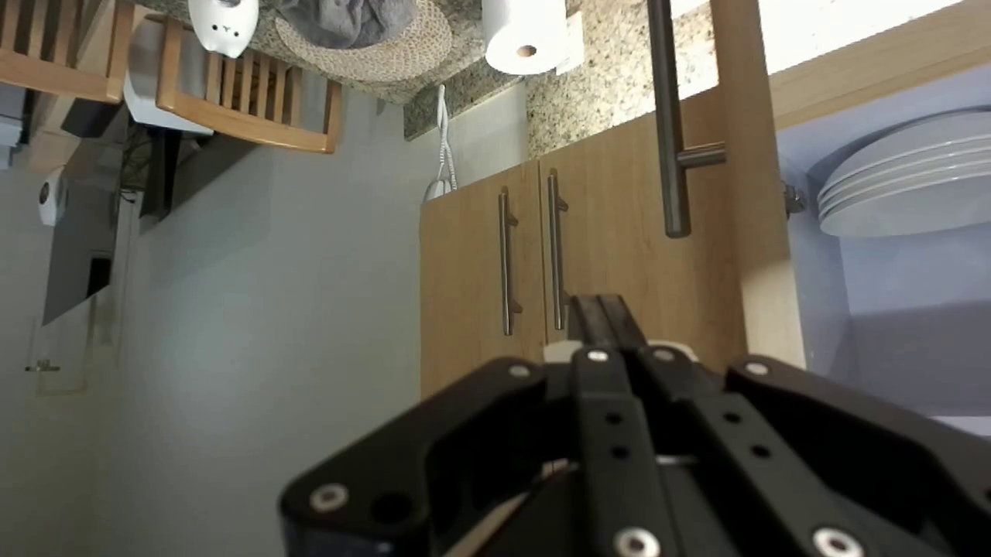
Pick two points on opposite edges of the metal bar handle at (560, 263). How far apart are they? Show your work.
Actual size ≈ 22.0 cm
Opposite edges: (556, 171), (563, 329)
Apparent size = sqrt((563 - 556)^2 + (329 - 171)^2) = 158 px
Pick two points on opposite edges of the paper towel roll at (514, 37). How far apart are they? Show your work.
Actual size ≈ 14.1 cm
Opposite edges: (486, 37), (566, 37)
Apparent size = 566 - 486 = 80 px
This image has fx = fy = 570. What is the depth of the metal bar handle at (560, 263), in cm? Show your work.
Depth = focal length * actual size / apparent size = 570 * 22.0 / 158 = 79.4 cm
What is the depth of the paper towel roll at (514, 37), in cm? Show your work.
Depth = focal length * actual size / apparent size = 570 * 14.1 / 80 = 100.5 cm
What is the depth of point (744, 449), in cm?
8.9
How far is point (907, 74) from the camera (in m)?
0.527
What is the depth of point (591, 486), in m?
0.078
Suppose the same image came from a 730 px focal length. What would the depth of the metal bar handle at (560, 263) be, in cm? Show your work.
Depth = focal length * actual size / apparent size = 730 * 22.0 / 158 = 101.6 cm
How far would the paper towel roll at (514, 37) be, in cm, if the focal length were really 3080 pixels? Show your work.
Depth = focal length * actual size / apparent size = 3080 * 14.1 / 80 = 542.9 cm
